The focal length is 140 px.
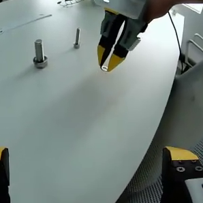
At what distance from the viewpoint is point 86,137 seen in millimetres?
229

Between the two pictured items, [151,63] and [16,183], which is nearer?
[16,183]

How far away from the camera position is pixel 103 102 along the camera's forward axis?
28.2 centimetres

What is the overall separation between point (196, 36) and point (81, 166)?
1.988m

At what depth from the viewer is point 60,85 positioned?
28.7 cm

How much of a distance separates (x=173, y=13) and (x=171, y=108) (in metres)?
1.422

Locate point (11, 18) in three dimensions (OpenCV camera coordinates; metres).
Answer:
(-0.399, -0.373, 0.479)

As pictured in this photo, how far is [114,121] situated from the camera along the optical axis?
0.260 m

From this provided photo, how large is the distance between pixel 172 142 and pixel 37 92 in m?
0.284

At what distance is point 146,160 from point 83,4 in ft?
2.905

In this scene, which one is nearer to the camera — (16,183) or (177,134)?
(16,183)

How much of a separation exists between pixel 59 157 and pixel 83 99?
0.397ft

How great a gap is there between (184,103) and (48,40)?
0.422m

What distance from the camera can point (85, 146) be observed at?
22.0 cm

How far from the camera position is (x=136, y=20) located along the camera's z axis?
214mm

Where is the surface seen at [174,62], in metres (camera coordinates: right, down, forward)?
(0.265, -0.132, 0.458)

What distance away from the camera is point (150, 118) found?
28.1cm

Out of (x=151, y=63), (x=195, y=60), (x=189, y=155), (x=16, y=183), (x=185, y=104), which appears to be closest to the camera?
(x=189, y=155)

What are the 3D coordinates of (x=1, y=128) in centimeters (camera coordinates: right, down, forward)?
(-16.7, 5.1, 19.9)

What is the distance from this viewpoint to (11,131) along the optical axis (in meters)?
0.201

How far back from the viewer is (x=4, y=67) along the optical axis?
0.287 m

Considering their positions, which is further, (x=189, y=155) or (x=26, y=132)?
(x=26, y=132)

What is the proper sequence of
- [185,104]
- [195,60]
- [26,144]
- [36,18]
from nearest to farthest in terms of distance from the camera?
1. [26,144]
2. [185,104]
3. [36,18]
4. [195,60]
